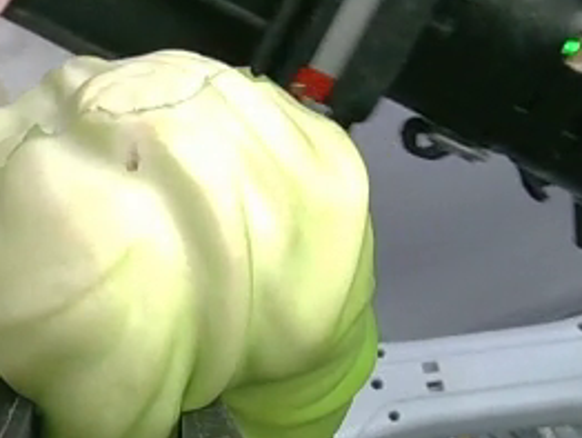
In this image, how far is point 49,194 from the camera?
113 mm

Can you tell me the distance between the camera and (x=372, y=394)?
1.470 ft

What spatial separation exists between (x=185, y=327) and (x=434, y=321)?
72.6cm

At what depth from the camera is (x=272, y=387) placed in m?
0.132

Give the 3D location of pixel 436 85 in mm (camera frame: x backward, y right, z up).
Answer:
(-213, 33, 30)

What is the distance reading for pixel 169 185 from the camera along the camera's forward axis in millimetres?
117

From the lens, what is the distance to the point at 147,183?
11.7 centimetres

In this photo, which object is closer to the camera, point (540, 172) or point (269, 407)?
point (269, 407)

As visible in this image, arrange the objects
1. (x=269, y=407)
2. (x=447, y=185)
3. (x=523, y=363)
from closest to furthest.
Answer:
(x=269, y=407) → (x=523, y=363) → (x=447, y=185)

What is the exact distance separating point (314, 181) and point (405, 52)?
0.226ft

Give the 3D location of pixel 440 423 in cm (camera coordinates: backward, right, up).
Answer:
(-45.2, 7.5, -10.4)

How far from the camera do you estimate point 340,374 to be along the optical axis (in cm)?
13.9

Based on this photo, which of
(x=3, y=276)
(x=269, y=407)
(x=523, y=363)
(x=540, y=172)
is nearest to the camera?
(x=3, y=276)

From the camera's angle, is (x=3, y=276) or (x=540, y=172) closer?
(x=3, y=276)

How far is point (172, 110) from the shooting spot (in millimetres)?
121

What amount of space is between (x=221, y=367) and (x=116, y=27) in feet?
0.355

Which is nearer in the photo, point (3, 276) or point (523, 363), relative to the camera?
point (3, 276)

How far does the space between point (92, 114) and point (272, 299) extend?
0.118 ft

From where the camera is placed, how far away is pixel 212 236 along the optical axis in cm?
11.8

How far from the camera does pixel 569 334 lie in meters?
0.477

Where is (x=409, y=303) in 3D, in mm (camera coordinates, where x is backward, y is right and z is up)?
(-816, 105, -78)

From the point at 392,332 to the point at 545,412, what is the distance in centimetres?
38.0
